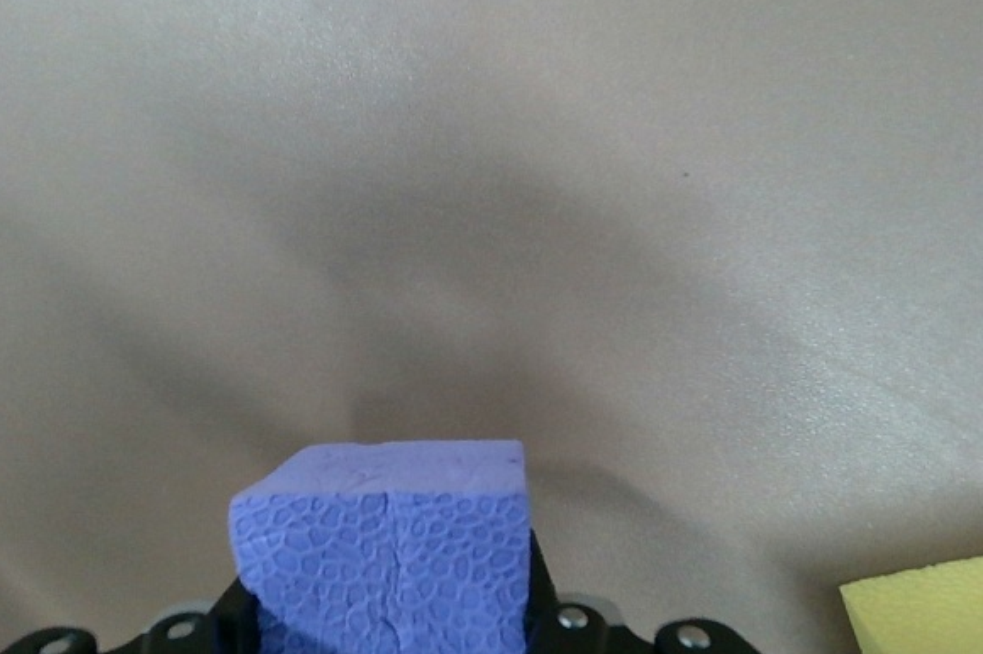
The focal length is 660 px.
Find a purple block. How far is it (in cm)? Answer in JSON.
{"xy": [382, 554], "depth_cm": 11.7}
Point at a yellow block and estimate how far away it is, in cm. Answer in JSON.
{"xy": [917, 620], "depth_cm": 16.4}
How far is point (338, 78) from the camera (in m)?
0.219
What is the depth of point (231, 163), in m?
0.232
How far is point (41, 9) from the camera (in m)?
0.249
